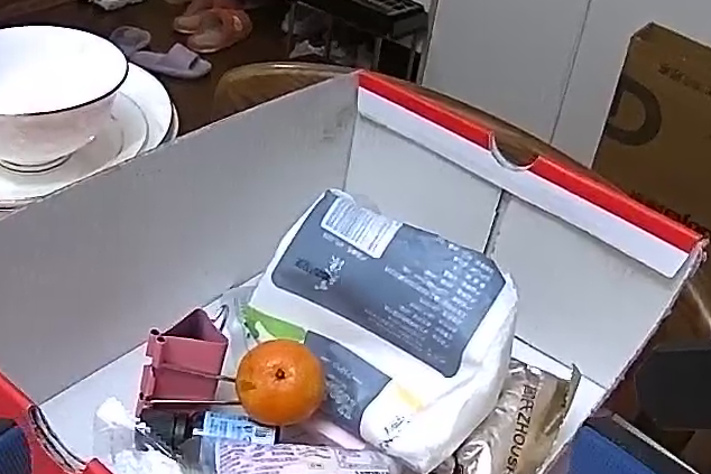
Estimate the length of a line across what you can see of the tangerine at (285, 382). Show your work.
Actual size ≈ 3.6 cm
Opposite edges: (236, 388), (325, 378)
Size in the image = √((325 - 236)² + (388 - 378)²) = 90 px
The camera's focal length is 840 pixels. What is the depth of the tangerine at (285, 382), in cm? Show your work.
Distance = focal length × actual size / size in the image = 840 × 3.6 / 90 = 33.6 cm
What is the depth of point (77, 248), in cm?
34.5
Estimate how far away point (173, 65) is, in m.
2.347
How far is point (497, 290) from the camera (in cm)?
31.8
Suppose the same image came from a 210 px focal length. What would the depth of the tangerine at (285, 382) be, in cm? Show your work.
Distance = focal length × actual size / size in the image = 210 × 3.6 / 90 = 8.4 cm
